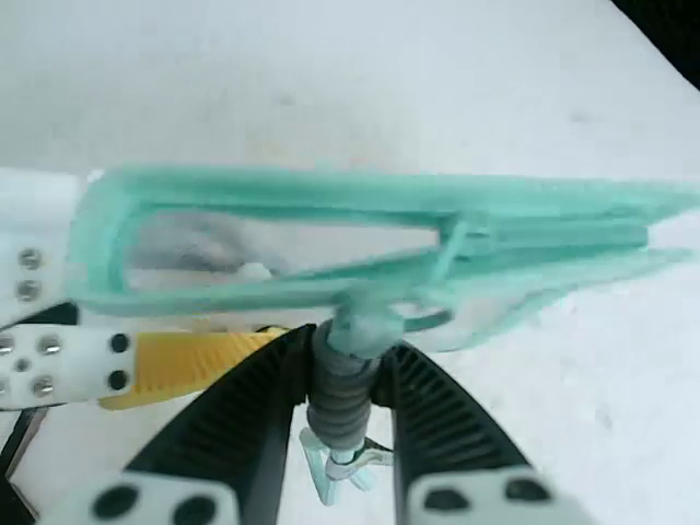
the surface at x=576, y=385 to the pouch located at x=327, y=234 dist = 7.8 in.
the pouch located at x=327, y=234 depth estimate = 13.1 in.
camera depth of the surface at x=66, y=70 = 12.3 in.
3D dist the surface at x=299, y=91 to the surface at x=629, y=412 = 12.5 in.
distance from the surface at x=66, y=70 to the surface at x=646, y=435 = 17.9 in.
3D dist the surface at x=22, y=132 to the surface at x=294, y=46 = 7.1 in.
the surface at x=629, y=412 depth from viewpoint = 13.4 in.
